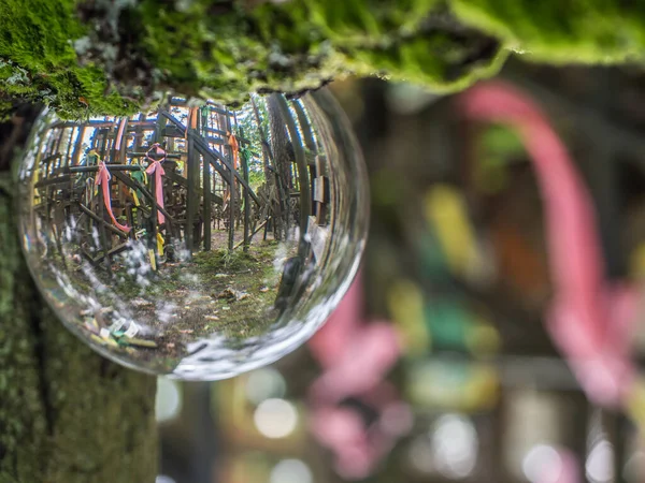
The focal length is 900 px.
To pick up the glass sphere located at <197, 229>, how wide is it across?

The real width of the glass sphere located at <197, 229> is roughly 8.0 cm.

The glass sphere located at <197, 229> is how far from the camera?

The z-distance from the camera to the glass sphere located at <197, 229> is 20.8 cm.

